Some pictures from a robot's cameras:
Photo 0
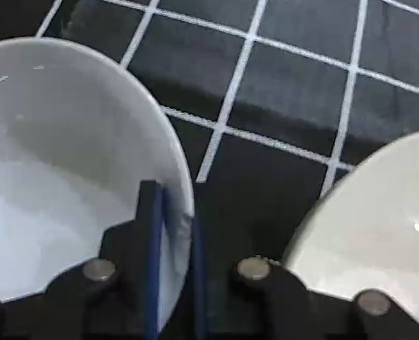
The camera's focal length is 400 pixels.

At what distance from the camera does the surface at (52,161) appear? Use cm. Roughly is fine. 14
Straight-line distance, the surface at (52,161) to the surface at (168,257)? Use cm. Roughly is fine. 6
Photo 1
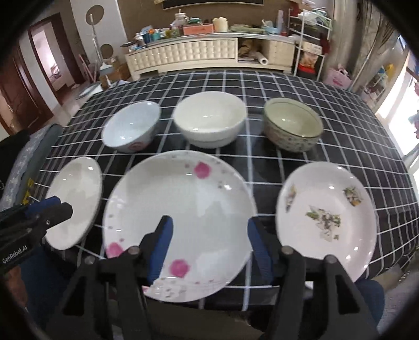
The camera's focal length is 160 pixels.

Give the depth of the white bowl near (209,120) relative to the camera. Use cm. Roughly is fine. 26
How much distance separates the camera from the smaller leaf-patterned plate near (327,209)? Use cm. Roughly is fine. 17
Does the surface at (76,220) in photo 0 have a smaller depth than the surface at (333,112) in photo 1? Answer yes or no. Yes
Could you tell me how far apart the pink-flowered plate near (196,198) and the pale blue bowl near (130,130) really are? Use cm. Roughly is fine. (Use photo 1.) 18
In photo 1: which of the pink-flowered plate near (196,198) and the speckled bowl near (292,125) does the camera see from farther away speckled bowl
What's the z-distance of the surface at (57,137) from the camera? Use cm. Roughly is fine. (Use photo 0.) 13
